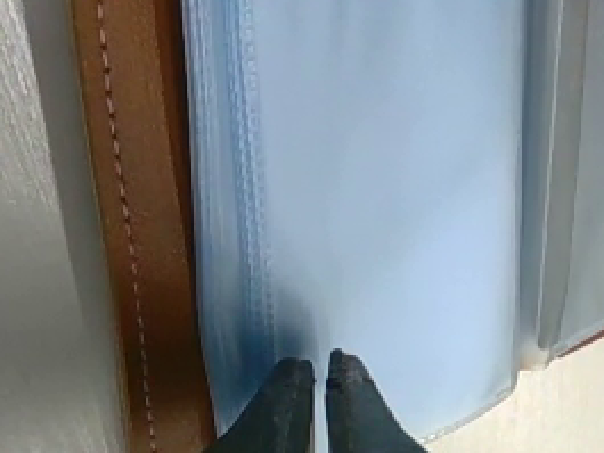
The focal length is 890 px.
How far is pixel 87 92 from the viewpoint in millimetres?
113

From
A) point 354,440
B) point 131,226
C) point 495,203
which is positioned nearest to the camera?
point 354,440

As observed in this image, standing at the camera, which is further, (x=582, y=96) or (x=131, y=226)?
(x=582, y=96)

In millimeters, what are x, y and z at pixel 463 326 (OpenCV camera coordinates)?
(30, 19, 166)

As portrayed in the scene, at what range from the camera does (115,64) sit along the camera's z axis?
0.373 ft

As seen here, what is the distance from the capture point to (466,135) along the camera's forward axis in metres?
0.15

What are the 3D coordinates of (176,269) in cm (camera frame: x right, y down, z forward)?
(-1.8, 0.6, 12.9)

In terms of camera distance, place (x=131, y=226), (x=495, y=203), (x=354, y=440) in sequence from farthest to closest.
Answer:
(x=495, y=203), (x=131, y=226), (x=354, y=440)

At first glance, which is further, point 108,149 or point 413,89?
point 413,89

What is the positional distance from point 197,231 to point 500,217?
6.2cm

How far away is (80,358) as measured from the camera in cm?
12.9

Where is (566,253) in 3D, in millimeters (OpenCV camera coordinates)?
(52, 6, 175)

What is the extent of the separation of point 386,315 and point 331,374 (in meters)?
0.02

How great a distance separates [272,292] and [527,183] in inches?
2.28

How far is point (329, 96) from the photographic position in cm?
13.0

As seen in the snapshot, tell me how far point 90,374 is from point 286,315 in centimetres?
3.1

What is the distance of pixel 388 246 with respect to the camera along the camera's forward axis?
0.15 meters

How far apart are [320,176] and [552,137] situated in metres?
0.05

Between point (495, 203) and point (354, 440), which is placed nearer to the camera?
point (354, 440)

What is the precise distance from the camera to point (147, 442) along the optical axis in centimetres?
13.8

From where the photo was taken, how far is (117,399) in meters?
0.14

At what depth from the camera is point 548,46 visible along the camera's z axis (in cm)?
15.3

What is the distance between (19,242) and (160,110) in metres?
0.03
